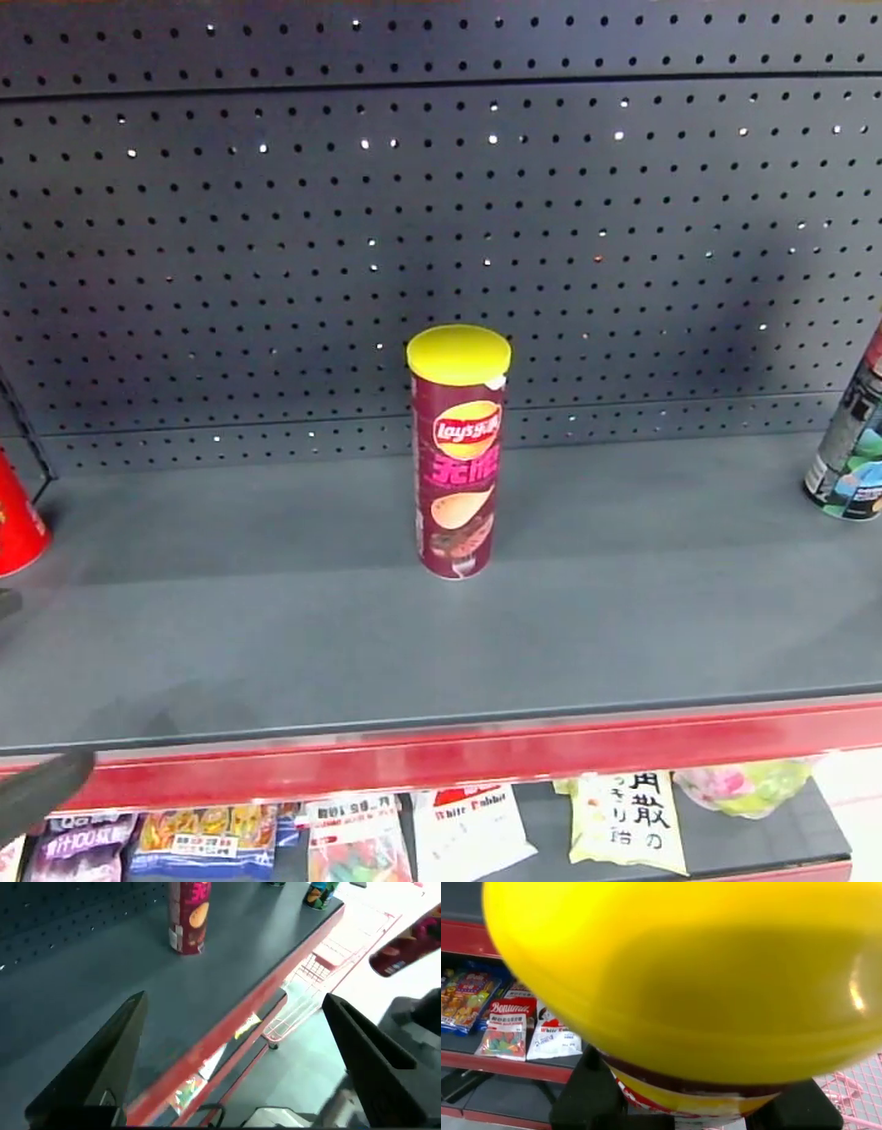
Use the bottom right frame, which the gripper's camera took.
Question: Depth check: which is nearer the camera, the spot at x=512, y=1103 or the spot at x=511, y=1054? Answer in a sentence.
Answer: Of the spot at x=512, y=1103 and the spot at x=511, y=1054, nearest the camera position is the spot at x=511, y=1054.

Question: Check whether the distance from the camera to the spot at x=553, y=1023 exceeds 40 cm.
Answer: Yes.

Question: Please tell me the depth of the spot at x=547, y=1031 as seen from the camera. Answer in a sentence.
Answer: Along the camera's viewing axis, the spot at x=547, y=1031 is 67.1 cm out.

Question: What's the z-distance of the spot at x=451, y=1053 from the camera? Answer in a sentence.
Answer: Looking through the camera, the spot at x=451, y=1053 is about 66.1 cm away.

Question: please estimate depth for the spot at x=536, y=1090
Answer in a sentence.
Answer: The spot at x=536, y=1090 lies at roughly 101.5 cm from the camera.

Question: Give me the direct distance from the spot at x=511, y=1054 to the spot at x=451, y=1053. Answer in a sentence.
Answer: The spot at x=511, y=1054 and the spot at x=451, y=1053 are 15.7 cm apart.

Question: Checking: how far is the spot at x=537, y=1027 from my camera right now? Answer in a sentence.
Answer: Seen from the camera, the spot at x=537, y=1027 lies at a depth of 67.7 cm.

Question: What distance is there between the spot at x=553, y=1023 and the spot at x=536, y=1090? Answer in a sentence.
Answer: The 3D distance between the spot at x=553, y=1023 and the spot at x=536, y=1090 comes to 48.6 cm.

